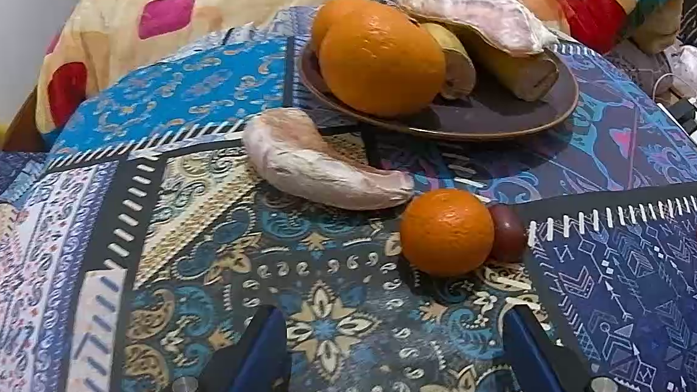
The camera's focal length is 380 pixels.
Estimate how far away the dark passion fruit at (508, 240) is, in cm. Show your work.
Actual span ≈ 2.4 cm
Endpoints: (507, 206), (509, 262)
Span in pixels = √((509 - 507)² + (262 - 206)²) = 56 px
Distance from the camera = focal length × actual span / span in pixels = 380 × 2.4 / 56 = 16.3 cm
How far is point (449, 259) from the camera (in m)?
0.135
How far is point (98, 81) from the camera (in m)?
0.427
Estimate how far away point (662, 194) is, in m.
0.198
